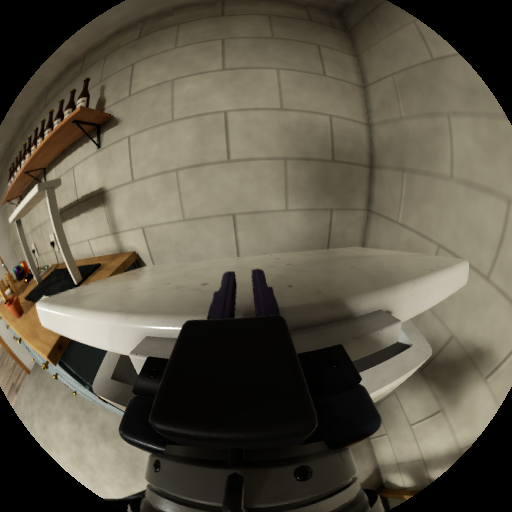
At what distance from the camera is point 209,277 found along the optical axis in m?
0.308

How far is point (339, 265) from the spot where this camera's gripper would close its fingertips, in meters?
0.221

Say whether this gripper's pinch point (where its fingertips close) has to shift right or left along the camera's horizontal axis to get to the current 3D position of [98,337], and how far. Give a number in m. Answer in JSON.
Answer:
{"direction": "left", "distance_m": 0.178}

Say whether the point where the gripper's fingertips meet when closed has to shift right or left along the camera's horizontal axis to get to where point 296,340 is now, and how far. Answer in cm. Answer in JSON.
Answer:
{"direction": "right", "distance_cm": 4.4}

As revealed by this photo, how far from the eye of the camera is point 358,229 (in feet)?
2.315

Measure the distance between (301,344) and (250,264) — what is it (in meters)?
0.320

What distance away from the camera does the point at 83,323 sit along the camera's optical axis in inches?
5.02

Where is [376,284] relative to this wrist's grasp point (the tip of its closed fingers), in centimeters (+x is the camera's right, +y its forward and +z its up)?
(15.3, 0.1, -1.2)

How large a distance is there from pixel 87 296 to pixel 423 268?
0.560 m

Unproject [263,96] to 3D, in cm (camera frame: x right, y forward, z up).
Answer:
(2.7, 43.6, 57.5)

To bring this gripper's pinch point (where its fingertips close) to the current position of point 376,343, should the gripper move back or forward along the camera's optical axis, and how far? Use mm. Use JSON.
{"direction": "back", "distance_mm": 58}

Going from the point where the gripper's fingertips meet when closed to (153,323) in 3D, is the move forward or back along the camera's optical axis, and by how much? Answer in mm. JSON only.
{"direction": "back", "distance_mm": 32}

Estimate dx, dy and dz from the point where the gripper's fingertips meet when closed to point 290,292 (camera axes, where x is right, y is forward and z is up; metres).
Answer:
(0.050, 0.020, -0.019)

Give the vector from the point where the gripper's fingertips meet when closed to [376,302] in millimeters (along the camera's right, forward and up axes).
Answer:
(135, -24, -26)

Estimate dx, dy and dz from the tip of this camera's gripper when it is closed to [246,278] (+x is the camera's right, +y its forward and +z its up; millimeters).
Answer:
(-4, 111, -15)

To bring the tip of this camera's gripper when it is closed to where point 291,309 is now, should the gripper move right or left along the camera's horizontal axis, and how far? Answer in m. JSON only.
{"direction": "right", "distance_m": 0.043}

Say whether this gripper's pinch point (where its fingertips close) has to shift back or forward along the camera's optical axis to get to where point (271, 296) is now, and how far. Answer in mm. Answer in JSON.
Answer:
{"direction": "back", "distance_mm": 51}

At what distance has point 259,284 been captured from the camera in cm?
13.3

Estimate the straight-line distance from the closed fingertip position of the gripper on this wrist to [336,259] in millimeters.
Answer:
293

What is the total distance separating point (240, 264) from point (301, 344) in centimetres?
33.9
